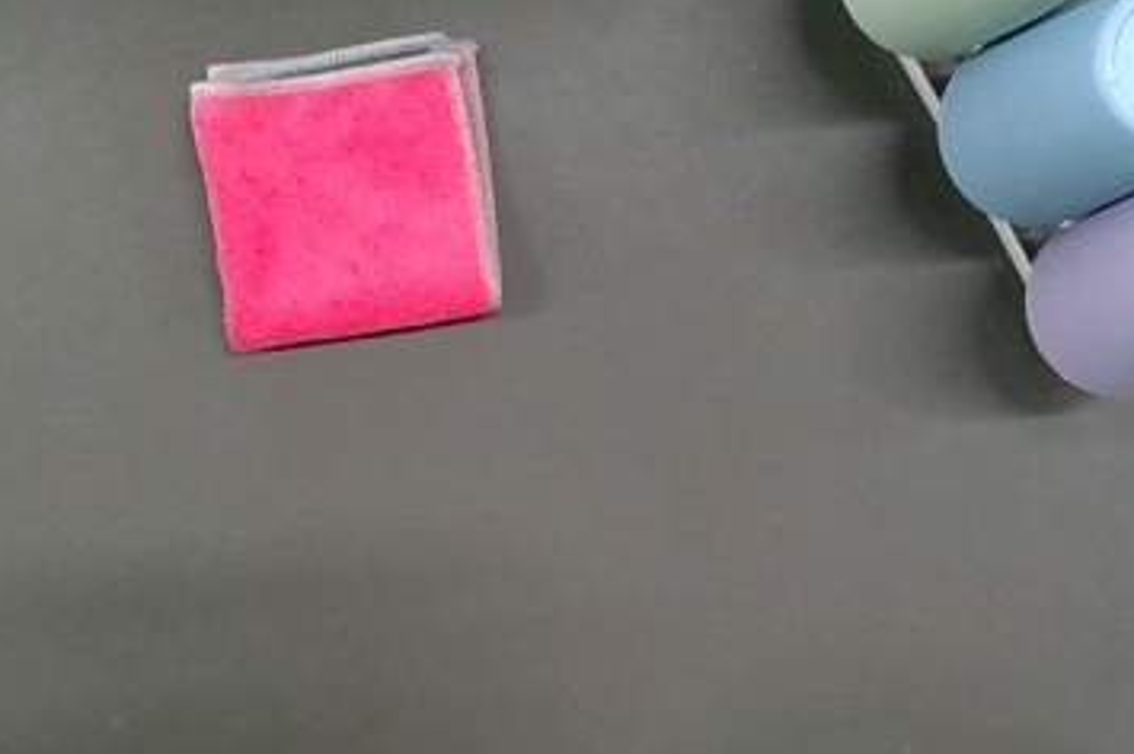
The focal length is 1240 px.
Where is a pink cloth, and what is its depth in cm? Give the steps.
Position in the image: (343, 158)
Endpoints: (328, 54), (370, 332)
Span in pixels = √((370 − 328)² + (332 − 54)²) = 281 px
Real span ≈ 12.2 cm
Depth = focal length × real span ÷ span in pixels = 1240 × 12.2 ÷ 281 = 53.8 cm
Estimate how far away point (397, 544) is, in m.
0.58
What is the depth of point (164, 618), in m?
0.59
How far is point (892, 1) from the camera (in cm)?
45.5
